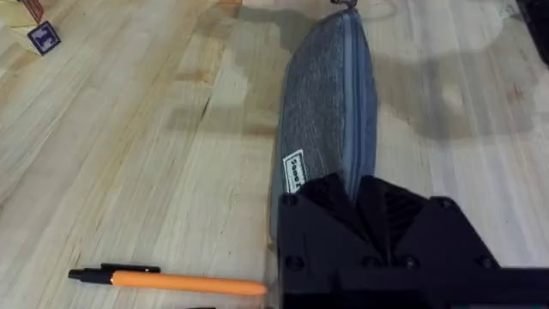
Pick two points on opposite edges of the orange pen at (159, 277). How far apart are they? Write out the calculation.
Actual span ≈ 14.4 cm
Edges: (69, 271), (265, 286)
Span in pixels = √((265 − 69)² + (286 − 271)²) = 197 px
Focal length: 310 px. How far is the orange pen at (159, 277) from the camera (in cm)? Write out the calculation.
Depth = focal length × actual span / span in pixels = 310 × 14.4 / 197 = 22.7 cm
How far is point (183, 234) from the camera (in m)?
0.254
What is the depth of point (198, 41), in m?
0.379
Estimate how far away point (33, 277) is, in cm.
23.3
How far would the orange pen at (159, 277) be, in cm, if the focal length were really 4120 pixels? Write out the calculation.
Depth = focal length × actual span / span in pixels = 4120 × 14.4 / 197 = 301.2 cm
